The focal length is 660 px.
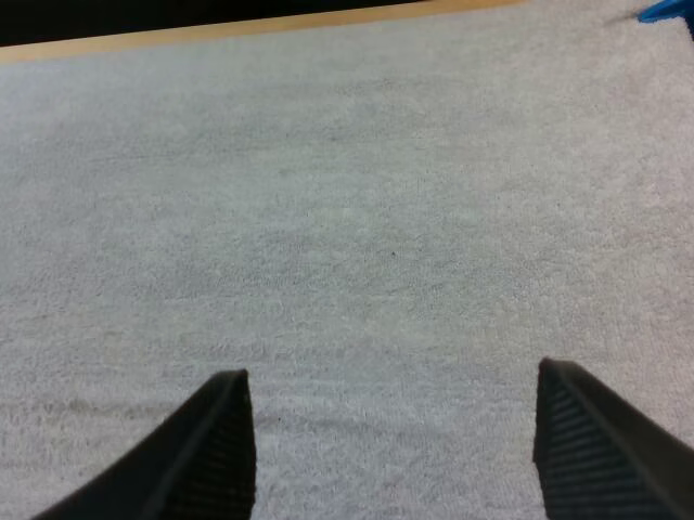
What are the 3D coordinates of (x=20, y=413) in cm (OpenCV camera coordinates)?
(-20.2, 8.7, 40.2)

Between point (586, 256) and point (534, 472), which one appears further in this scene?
point (586, 256)

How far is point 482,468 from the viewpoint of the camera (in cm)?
32.9

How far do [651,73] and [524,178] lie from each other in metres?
0.150

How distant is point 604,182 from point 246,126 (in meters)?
0.293

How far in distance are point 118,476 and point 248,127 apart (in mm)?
507

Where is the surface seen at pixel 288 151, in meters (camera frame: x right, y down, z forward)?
(-0.053, -0.096, 0.534)

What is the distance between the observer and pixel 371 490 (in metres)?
0.332

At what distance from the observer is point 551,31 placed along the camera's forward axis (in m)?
0.578

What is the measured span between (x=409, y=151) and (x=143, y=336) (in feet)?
0.779

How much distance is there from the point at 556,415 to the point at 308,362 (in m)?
0.288

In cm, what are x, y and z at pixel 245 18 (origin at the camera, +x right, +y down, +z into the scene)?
(-11.8, -27.1, 71.6)

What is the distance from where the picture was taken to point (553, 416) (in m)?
0.113

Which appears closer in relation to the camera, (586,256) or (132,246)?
(586,256)

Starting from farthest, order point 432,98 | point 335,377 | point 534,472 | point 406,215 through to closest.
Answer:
point 432,98 → point 406,215 → point 335,377 → point 534,472

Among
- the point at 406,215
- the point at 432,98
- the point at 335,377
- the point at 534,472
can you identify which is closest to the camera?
the point at 534,472

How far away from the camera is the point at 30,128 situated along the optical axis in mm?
623

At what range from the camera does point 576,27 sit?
576 mm

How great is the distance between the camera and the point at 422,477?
1.088ft

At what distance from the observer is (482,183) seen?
0.470 metres

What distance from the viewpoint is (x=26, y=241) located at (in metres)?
0.514

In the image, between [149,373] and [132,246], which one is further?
[132,246]

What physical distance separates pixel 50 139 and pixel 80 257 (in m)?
0.174
